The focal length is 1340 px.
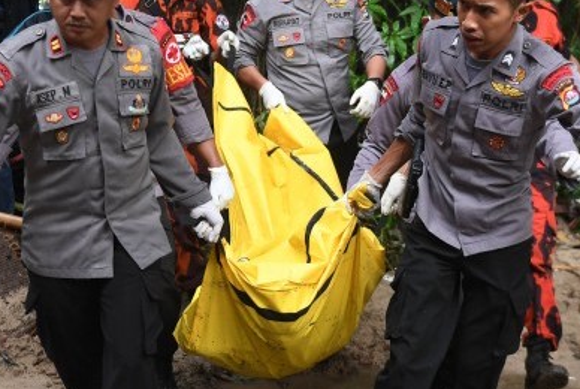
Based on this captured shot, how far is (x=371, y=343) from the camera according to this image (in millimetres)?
6035

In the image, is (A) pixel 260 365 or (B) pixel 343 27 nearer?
(A) pixel 260 365

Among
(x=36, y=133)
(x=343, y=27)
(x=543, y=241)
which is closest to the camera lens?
(x=36, y=133)

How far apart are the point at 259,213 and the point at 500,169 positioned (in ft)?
3.23

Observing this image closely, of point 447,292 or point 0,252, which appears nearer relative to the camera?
point 447,292

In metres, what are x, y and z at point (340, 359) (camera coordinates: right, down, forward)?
(0.22, 0.72, 5.86)

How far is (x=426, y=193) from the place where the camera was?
4.26 m

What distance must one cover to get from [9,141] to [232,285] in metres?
0.85

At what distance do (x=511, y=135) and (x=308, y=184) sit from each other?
1.04 metres

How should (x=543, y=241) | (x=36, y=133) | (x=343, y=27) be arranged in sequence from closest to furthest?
(x=36, y=133), (x=543, y=241), (x=343, y=27)

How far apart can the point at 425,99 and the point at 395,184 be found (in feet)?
1.45

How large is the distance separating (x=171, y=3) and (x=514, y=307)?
2653 millimetres

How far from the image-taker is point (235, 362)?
174 inches

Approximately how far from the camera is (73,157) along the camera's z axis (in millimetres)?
3855

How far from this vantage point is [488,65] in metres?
4.09

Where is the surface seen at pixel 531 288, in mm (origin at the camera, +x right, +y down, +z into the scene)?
(753, 294, 4277)

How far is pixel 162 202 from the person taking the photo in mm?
4322

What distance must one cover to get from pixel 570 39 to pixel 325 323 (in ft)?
14.3

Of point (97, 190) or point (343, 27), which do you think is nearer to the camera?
point (97, 190)

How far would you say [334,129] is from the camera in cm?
653

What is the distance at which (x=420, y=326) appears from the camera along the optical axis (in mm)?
4093

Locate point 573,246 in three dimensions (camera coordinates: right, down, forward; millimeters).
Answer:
(1571, 290, 7636)

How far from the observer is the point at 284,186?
4915mm
